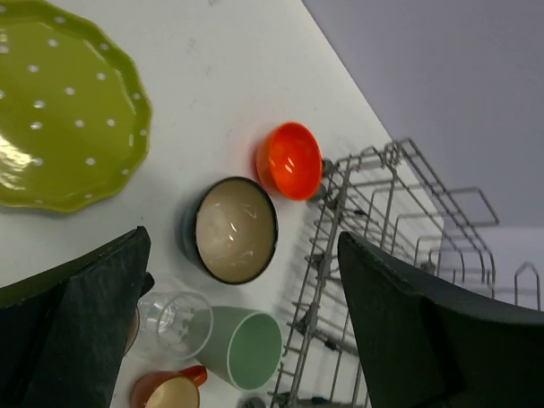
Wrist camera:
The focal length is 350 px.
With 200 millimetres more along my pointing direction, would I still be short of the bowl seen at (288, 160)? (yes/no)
Yes.
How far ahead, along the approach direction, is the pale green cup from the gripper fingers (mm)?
38 millimetres.
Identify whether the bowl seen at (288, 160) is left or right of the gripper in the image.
Right.
